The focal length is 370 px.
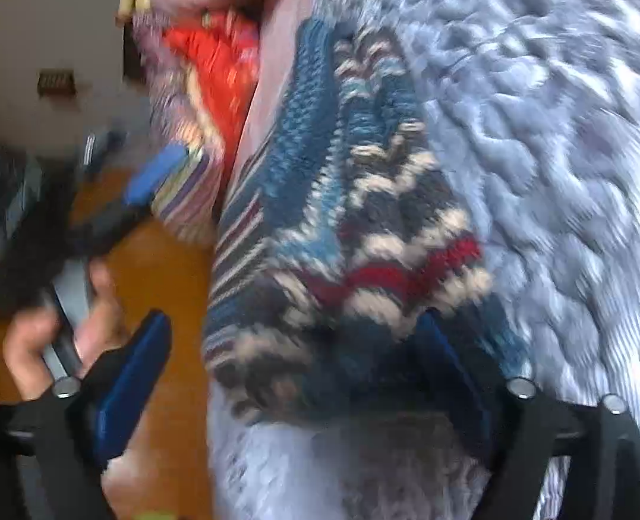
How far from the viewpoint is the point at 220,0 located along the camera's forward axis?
0.694 metres

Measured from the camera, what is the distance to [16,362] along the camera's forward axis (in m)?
0.187

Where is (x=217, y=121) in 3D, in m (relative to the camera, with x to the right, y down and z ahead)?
(-0.232, -0.311, 0.764)

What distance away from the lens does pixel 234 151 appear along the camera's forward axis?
83.8 centimetres

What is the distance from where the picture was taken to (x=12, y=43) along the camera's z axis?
1.178 meters

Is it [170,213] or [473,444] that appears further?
[170,213]

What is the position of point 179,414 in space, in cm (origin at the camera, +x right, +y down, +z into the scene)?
(-73.7, 85.2, 174.8)

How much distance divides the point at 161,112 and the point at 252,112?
212 millimetres

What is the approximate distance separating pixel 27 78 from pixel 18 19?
0.420 m

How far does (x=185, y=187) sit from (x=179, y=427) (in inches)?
56.98

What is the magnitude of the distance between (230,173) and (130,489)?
166.1 centimetres

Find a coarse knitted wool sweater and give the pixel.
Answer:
(352,211)

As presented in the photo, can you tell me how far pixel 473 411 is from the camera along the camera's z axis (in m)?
0.073

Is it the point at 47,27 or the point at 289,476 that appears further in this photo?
the point at 47,27

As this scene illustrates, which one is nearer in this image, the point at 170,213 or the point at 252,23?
the point at 252,23

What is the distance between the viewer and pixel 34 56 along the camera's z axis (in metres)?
1.324

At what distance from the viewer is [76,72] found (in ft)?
5.047

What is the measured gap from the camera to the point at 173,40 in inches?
28.69
